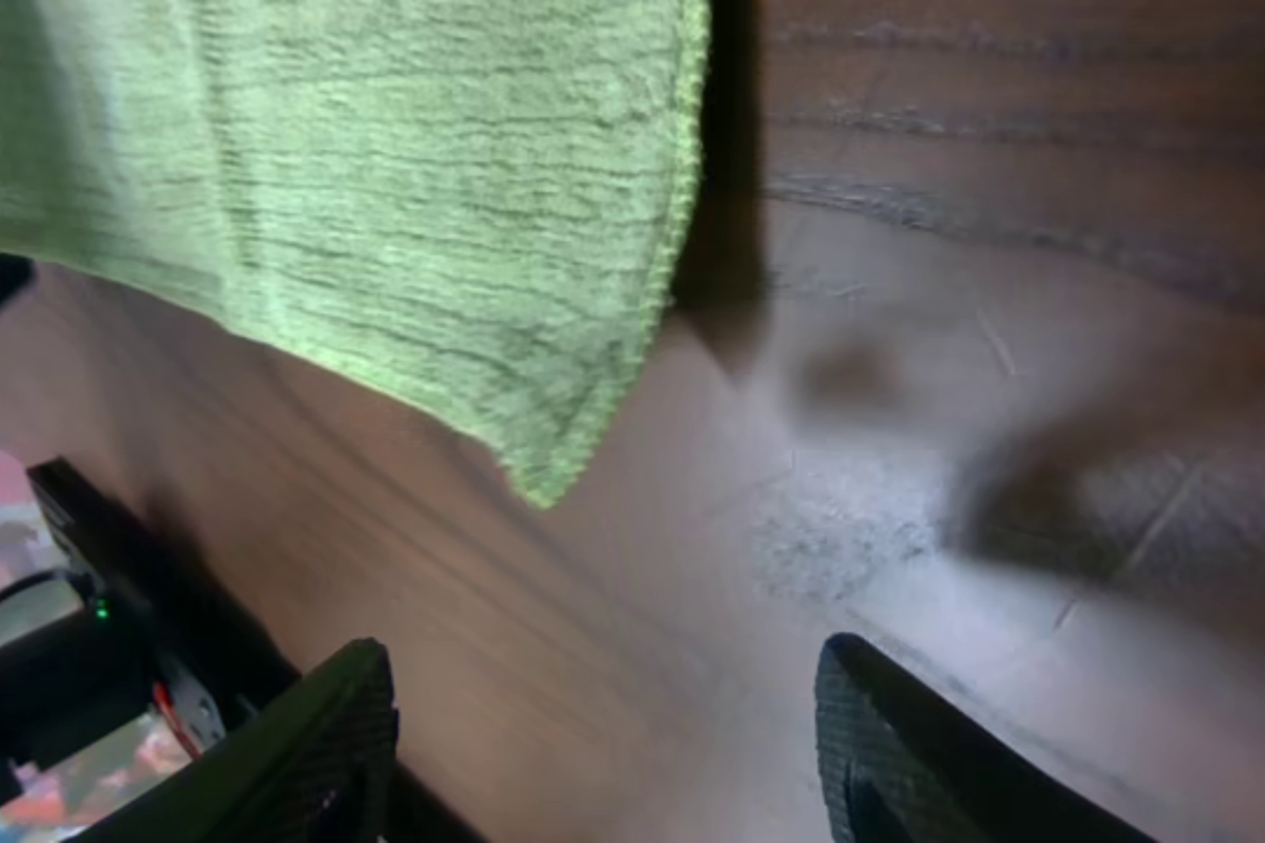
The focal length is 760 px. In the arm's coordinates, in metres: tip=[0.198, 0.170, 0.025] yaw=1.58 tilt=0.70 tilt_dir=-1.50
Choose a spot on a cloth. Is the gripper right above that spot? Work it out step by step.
Cloth: at (385, 176)
Going straight down, the gripper lands at: (767, 540)
Offset right in the picture ≈ -0.094 m
Offset up in the picture ≈ 0.047 m
Picture right, in the arm's axes = (cos(yaw), sin(yaw)) = (cos(1.58), sin(1.58)) = (-0.009, 1.000)
Picture up, in the arm's axes = (-sin(yaw), cos(yaw)) = (-1.000, -0.009)
Move = offset right × picture right + offset up × picture up = -0.094 × (-0.009, 1.000) + 0.047 × (-1.000, -0.009) = (-0.046, -0.094) m
Goal = tip + move = (0.198, 0.170) + (-0.046, -0.094) = (0.152, 0.076) m
Length of the move = √((-0.046)² + (-0.094)²) = 0.105 m
Lined up (within 0.02 m)? 0.105 ≥ 0.02, so no
